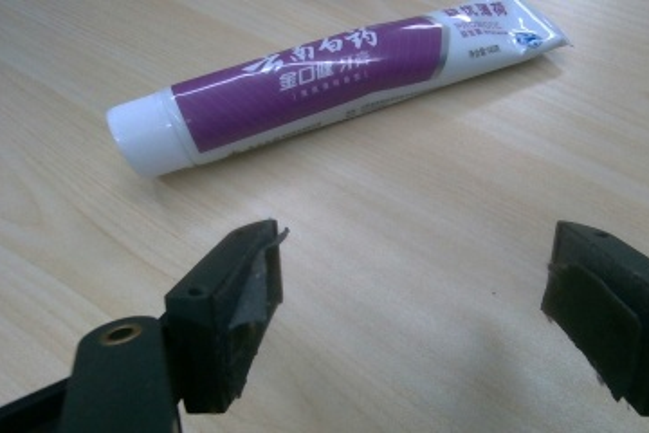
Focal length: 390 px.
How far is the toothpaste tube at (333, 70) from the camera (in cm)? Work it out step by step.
Actual size ≈ 3.2 cm
Endpoints: (323, 37), (348, 118)
Size in pixels = √((348 − 323)² + (118 − 37)²) = 85 px
Depth = focal length × actual size / size in pixels = 390 × 3.2 / 85 = 14.7 cm
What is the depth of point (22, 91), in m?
0.184
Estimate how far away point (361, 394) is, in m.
0.120
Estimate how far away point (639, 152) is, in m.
0.166
